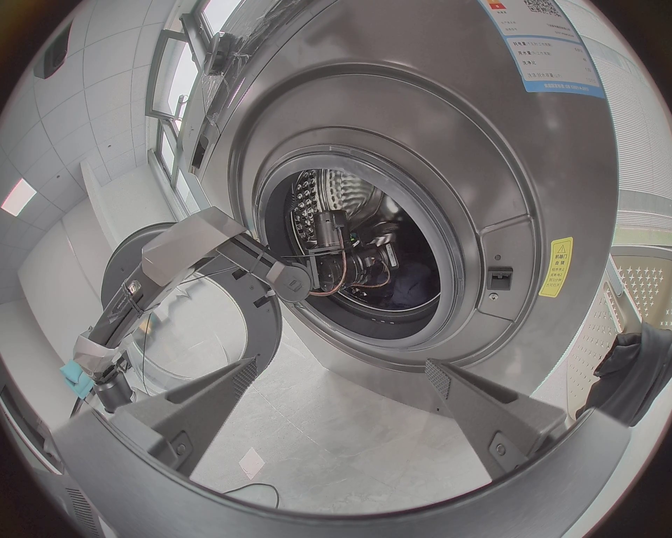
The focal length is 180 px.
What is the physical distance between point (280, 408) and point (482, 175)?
802 mm

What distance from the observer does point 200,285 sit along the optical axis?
309 mm

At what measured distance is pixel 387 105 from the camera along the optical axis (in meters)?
0.099

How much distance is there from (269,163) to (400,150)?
161mm

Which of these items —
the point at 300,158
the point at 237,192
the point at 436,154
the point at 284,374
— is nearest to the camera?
the point at 436,154

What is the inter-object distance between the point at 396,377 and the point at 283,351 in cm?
64.0

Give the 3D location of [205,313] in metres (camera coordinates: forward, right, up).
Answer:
(0.323, -0.271, -0.095)

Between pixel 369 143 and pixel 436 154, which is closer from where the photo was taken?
pixel 436 154

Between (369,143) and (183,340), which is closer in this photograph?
(369,143)

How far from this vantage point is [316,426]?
0.459 metres

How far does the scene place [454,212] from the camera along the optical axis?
0.122 metres

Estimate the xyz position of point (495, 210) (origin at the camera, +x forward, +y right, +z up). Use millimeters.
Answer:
(101, 115, 42)

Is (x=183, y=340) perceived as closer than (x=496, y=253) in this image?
No

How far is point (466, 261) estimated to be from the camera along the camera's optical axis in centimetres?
13.8

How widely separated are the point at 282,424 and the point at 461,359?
61.8 centimetres

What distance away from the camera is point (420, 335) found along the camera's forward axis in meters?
0.224

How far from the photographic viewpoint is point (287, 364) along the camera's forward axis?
0.739 metres

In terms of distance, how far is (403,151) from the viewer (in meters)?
0.118

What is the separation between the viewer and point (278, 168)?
0.624 feet

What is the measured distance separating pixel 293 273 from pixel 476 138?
0.228 m

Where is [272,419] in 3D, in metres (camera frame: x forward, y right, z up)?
(0.517, -0.231, -0.551)

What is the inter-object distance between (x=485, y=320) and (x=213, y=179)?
0.470 meters

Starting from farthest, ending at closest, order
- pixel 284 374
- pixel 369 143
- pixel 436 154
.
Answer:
pixel 284 374
pixel 369 143
pixel 436 154
